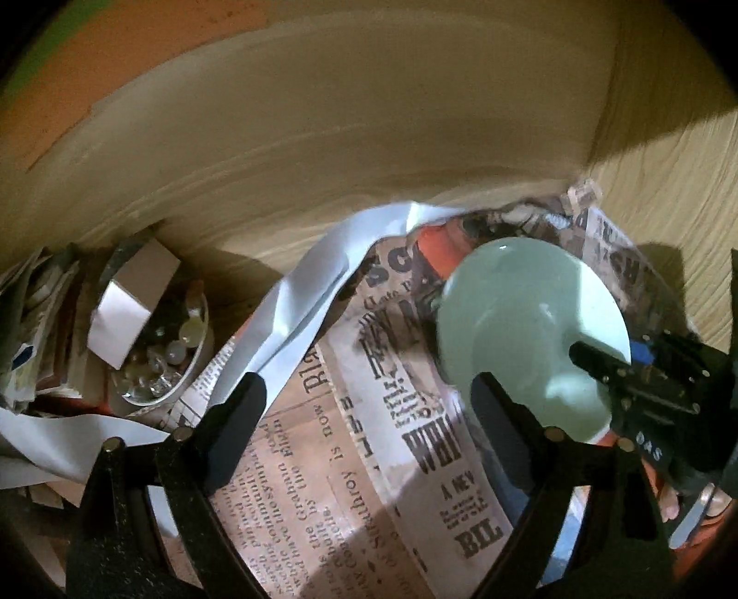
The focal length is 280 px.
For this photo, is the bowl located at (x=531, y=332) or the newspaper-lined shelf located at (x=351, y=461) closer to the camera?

That's the newspaper-lined shelf.

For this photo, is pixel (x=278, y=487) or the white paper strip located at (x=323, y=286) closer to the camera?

That's pixel (x=278, y=487).

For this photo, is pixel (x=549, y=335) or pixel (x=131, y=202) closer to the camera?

That's pixel (x=131, y=202).

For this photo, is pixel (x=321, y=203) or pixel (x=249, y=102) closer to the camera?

That's pixel (x=249, y=102).

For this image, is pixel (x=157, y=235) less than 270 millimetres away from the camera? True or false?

True.

